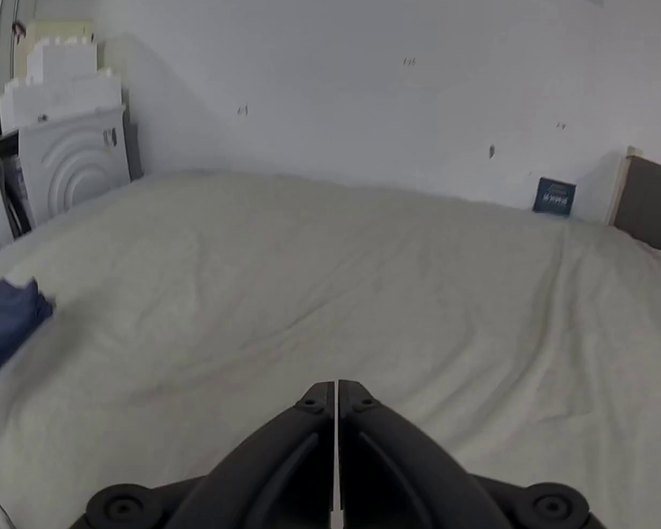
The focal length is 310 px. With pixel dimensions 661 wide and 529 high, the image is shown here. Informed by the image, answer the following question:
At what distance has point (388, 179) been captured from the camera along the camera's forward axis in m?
1.11

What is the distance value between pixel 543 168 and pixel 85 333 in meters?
1.41

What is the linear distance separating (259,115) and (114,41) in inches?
39.54

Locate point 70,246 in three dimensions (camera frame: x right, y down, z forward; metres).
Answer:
(-0.641, -0.041, 0.573)

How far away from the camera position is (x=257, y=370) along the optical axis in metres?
0.33

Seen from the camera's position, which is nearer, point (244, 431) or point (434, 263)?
point (244, 431)

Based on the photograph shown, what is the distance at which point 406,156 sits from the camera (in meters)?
1.06

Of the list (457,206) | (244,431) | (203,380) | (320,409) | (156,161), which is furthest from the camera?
(156,161)

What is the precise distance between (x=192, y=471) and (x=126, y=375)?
15.7 centimetres

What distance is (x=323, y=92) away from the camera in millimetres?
1013

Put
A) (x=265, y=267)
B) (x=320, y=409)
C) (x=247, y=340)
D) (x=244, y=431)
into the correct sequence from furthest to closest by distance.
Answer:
(x=265, y=267) → (x=247, y=340) → (x=244, y=431) → (x=320, y=409)

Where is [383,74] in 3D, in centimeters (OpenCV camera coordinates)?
(18.7, -67.5, 94.0)

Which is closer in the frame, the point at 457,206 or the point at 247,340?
the point at 247,340

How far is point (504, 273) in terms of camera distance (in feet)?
1.73

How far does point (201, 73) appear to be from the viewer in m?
1.06

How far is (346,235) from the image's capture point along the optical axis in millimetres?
649

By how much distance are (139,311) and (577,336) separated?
26.52 inches

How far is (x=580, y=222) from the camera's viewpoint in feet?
2.71

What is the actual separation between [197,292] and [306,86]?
913mm

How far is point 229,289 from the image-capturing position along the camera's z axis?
0.46 m

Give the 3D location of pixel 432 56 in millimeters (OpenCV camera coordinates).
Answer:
(356, -729, 870)

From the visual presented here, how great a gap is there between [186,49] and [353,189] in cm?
98.4

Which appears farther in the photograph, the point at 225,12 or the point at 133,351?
the point at 225,12
